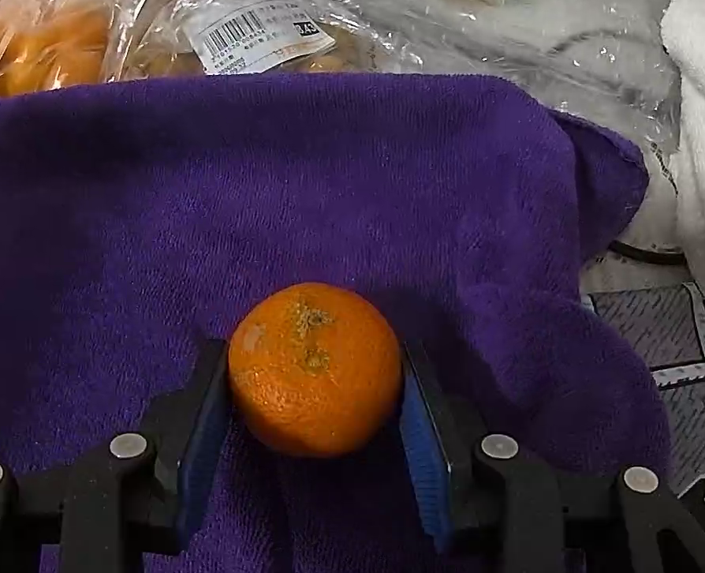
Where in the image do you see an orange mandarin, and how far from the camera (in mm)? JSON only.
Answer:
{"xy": [314, 379], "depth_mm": 99}

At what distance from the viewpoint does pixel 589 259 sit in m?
0.146

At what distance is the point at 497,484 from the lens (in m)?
0.073

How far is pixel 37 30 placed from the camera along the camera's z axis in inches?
7.40

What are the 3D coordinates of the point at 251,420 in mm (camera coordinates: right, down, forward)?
(-22, 30, 102)

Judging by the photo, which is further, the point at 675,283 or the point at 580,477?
the point at 675,283

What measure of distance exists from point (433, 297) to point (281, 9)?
0.120 metres

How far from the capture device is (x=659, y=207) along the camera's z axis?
0.153 m

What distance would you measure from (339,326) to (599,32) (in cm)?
19.3

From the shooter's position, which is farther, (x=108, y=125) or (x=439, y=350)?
(x=108, y=125)

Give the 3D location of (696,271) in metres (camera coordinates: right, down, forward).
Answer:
(0.113, -0.001, 0.131)

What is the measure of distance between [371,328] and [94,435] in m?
0.086

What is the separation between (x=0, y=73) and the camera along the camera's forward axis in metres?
0.179

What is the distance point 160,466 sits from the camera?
73 mm

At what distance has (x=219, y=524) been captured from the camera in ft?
0.363

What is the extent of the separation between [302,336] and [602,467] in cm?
6.9

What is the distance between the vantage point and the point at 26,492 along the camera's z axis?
0.208ft

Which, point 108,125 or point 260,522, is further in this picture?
point 108,125
